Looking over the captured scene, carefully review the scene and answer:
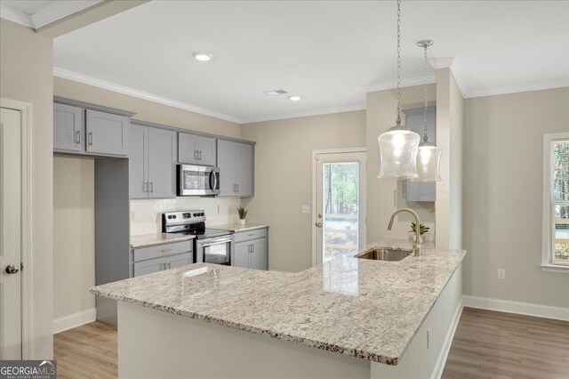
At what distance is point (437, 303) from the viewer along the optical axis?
2.75 meters

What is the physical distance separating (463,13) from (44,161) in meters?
3.14

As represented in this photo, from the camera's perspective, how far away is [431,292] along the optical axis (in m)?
1.95

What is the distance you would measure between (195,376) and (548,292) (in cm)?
423

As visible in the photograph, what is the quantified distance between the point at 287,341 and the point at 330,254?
4.16 metres

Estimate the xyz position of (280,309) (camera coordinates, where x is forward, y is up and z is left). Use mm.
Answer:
(1641, -512, 17)

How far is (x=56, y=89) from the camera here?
12.7ft

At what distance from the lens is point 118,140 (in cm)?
394

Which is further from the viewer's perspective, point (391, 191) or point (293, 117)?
point (293, 117)

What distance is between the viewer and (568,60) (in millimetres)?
3607

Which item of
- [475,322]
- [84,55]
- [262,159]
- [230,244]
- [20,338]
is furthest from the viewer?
[262,159]

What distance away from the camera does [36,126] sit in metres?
2.70

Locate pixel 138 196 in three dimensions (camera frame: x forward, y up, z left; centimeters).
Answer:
(424, -7, 162)

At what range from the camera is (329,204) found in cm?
557

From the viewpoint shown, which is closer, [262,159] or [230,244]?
[230,244]

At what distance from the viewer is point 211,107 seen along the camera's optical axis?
5.58m

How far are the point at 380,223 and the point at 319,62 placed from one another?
196 centimetres

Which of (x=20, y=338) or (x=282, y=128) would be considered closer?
(x=20, y=338)

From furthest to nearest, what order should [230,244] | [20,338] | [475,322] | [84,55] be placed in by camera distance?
1. [230,244]
2. [475,322]
3. [84,55]
4. [20,338]

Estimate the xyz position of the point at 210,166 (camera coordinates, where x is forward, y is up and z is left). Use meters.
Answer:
(5.36, 0.32, 1.04)

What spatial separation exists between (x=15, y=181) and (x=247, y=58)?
2110mm

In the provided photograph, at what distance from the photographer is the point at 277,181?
19.9 feet

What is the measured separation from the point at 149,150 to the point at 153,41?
1.56 m
